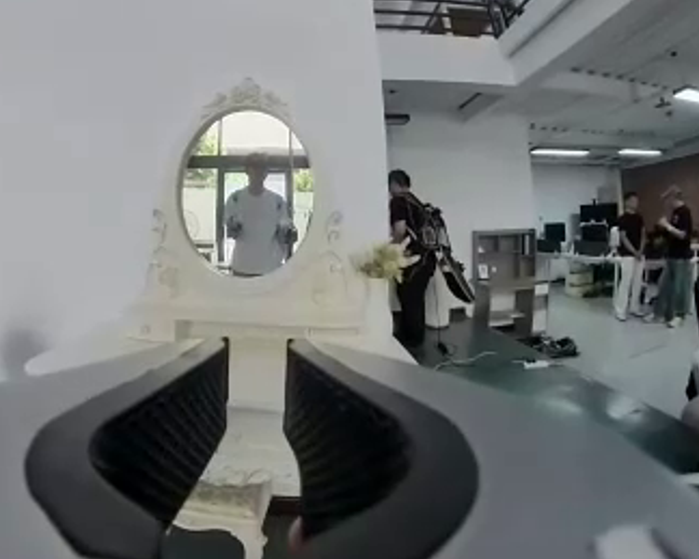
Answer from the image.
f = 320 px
At which pixel can you see any table, and how far away, in cm? If it isn't there, say 'missing'.

(251, 337), 91.3 cm

Distance of the surface at (55, 67) from the lens in cm? Reply in plain English.

The camera is 68.0 cm from the surface at (55, 67).

So how far away from us is the surface at (471, 85) in this picture in cm? Reply in plain English.

It's roughly 241.4 cm from the lens.

